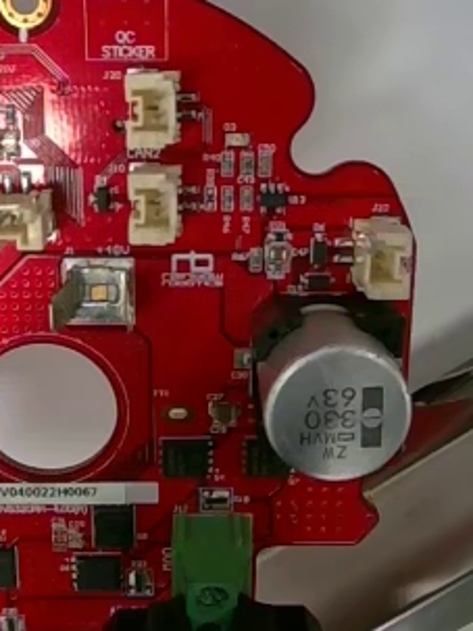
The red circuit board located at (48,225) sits 10 cm from the camera.
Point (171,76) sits 9 cm from the camera.
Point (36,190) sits 10 cm from the camera.
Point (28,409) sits 11 cm from the camera.
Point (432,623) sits 15 cm from the camera.
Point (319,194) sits 10 cm from the camera.
